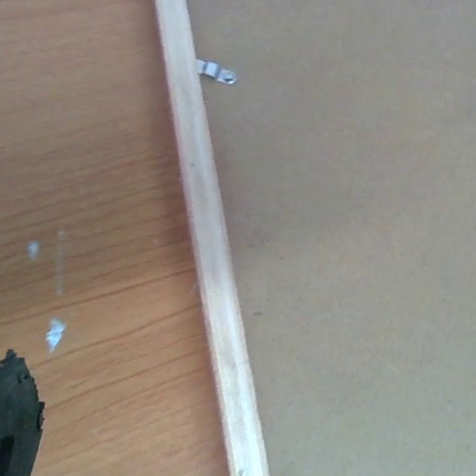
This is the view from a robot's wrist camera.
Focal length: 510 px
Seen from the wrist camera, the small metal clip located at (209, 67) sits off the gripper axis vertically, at 2.6 centimeters up.
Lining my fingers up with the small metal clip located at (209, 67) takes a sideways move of 3.4 centimeters to the left.
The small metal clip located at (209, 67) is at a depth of 26.0 centimeters.
